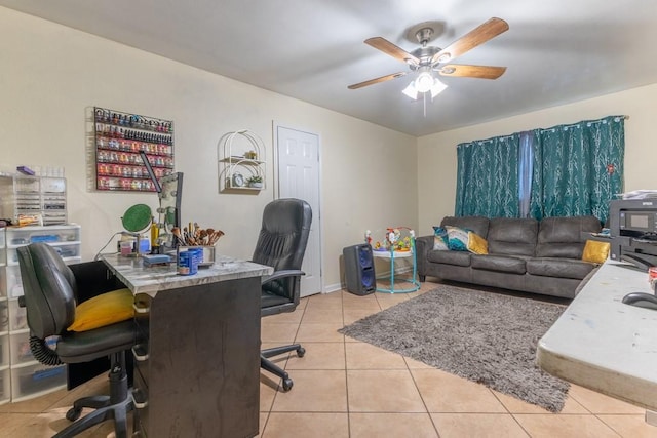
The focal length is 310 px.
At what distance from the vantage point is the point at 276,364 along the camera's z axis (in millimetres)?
2072

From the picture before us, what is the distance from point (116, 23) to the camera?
6.86 ft

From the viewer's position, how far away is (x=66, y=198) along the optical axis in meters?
2.08

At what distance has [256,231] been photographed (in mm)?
3137

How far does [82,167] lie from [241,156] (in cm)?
125

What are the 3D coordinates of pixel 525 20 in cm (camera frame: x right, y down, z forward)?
(135, -137, 210)

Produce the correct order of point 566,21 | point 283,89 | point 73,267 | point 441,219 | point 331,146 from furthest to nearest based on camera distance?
point 441,219 > point 331,146 > point 283,89 > point 566,21 > point 73,267

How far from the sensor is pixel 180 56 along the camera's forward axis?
2545 millimetres

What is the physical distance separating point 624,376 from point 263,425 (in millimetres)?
1552

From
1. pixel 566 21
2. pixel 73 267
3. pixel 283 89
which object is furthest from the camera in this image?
pixel 283 89

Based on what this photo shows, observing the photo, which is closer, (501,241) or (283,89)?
(283,89)

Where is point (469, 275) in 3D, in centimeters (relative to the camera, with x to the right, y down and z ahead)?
(176, 70, 381)

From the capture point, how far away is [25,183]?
75.3 inches

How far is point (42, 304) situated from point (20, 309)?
3.04 ft

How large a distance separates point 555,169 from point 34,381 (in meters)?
5.28

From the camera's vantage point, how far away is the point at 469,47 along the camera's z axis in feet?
6.46

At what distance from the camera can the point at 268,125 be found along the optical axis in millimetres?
3268

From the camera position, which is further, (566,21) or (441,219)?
(441,219)

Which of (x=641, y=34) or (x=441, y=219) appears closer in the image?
(x=641, y=34)

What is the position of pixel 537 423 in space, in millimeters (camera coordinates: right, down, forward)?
(1012, 990, 1479)

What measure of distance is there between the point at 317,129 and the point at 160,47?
182 centimetres

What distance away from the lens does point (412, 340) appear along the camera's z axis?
7.86 feet

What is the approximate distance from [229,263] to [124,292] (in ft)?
1.80
